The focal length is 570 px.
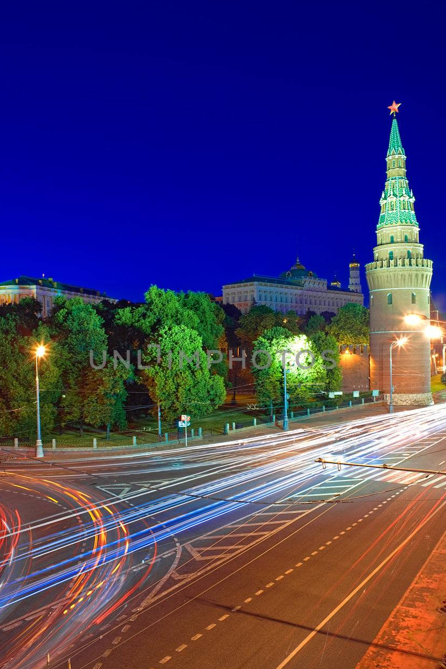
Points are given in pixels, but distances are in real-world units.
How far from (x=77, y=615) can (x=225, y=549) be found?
6017 millimetres

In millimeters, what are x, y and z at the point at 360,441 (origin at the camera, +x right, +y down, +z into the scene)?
(10047, 7825, 41544)

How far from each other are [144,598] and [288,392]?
42.4 meters

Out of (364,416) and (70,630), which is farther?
(364,416)

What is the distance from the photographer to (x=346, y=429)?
48234 millimetres

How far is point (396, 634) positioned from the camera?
13.1 meters

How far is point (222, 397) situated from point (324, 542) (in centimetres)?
3145

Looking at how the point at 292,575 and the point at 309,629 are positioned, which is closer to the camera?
the point at 309,629

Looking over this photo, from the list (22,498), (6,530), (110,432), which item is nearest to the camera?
(6,530)

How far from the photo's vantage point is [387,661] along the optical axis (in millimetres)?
11966

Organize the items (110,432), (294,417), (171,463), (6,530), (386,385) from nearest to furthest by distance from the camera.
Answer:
(6,530), (171,463), (110,432), (294,417), (386,385)

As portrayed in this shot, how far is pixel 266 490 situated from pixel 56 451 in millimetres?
19769

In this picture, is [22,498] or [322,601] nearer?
[322,601]

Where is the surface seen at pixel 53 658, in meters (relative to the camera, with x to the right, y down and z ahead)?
(-3.68, 7.05, 12.05)

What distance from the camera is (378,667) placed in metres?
11.8

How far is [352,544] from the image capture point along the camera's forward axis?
63.5 ft

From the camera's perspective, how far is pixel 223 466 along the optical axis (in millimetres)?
33719

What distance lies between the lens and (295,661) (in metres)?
11.9

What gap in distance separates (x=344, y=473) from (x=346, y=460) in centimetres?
305

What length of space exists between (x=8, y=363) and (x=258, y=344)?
24627 mm

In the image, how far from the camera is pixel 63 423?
4721cm

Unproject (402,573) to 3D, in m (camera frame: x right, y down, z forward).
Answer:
(5.36, 7.15, 16.86)

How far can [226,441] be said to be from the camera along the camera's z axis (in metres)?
44.9
